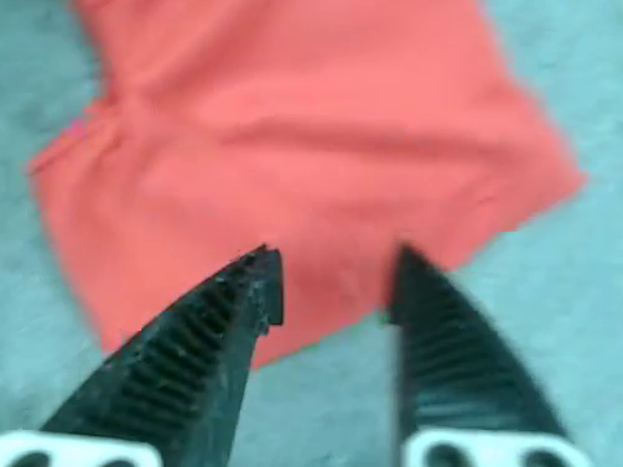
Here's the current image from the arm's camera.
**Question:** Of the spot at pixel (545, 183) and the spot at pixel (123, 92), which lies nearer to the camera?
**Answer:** spot at pixel (123, 92)

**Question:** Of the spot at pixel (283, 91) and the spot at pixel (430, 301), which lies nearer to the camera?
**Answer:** spot at pixel (430, 301)

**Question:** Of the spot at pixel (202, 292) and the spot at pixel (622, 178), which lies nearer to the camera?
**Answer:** spot at pixel (202, 292)

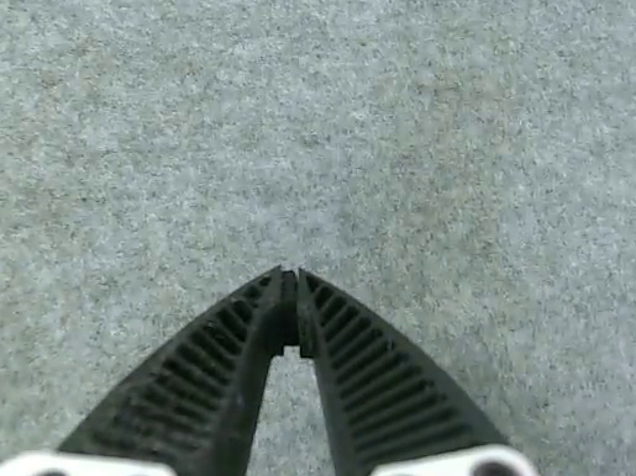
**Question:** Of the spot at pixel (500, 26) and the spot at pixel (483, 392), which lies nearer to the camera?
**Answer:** spot at pixel (483, 392)

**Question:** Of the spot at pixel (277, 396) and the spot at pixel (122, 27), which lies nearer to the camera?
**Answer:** spot at pixel (277, 396)

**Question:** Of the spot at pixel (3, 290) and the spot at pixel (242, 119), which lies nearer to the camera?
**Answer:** spot at pixel (3, 290)

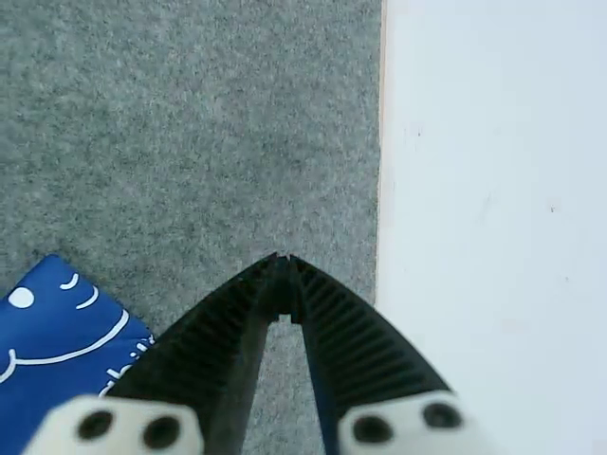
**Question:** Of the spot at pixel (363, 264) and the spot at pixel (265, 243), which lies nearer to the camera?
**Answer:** spot at pixel (265, 243)

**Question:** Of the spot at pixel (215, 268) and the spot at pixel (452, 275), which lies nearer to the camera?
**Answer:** spot at pixel (215, 268)

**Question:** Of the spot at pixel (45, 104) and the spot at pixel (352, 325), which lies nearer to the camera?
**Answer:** spot at pixel (352, 325)

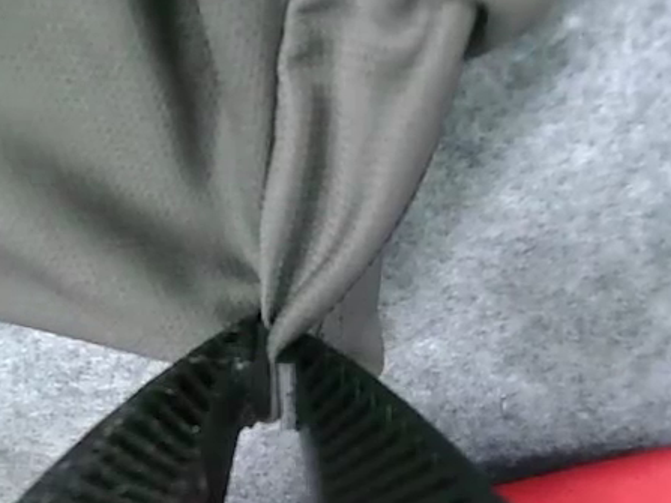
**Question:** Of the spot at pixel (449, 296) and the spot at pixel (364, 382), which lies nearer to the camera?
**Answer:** spot at pixel (364, 382)

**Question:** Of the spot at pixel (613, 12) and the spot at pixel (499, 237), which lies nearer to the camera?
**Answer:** spot at pixel (613, 12)

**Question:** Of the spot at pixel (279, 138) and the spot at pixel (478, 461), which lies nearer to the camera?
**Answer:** spot at pixel (279, 138)

